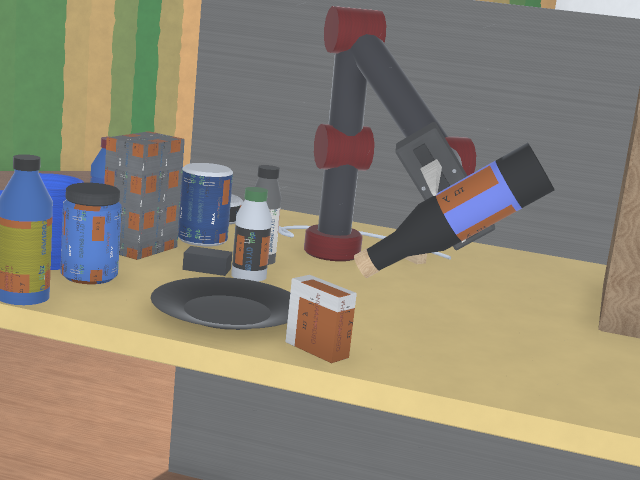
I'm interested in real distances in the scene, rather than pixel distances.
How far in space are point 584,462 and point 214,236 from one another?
83.0 centimetres

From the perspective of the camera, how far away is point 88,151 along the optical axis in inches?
183.13

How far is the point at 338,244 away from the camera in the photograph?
147.8 cm

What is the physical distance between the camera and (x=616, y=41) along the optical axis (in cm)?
166.9

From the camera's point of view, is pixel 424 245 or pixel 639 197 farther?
pixel 639 197

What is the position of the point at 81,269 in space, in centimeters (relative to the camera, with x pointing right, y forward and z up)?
(-29.5, 126.7, -3.6)

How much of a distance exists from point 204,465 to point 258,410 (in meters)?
0.178

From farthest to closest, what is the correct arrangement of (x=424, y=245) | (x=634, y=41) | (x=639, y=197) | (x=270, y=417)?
(x=270, y=417), (x=634, y=41), (x=639, y=197), (x=424, y=245)

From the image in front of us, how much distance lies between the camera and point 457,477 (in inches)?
75.69

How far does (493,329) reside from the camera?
127.2 cm

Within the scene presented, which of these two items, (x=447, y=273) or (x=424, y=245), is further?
(x=447, y=273)

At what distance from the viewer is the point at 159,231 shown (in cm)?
142.6

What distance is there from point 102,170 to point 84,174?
321.0 centimetres

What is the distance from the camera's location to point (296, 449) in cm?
200.5

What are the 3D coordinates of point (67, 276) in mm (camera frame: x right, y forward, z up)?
(-314, 1276, -45)

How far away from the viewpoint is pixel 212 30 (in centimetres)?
185.8

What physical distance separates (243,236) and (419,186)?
24.7 cm
